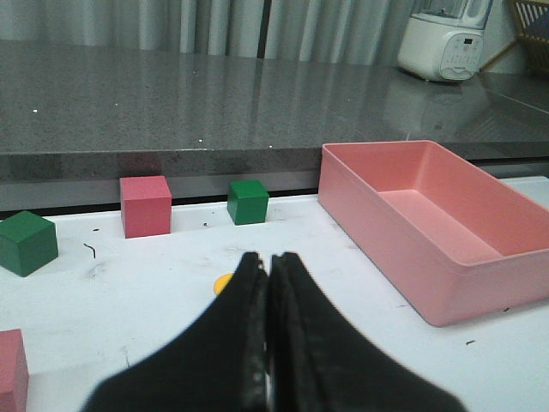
Operator: I'd like to know the width of the pink cube @ x=146, y=196.
Robot: Something like 62 mm.
Operator: Quick one: the pink bin @ x=458, y=240 or the pink cube @ x=146, y=196, which is farther out from the camera?
Robot: The pink bin, by depth.
Operator: Could you work out the distance between the pink cube @ x=146, y=196 and the pink bin @ x=458, y=240?
Robot: roughly 480 mm
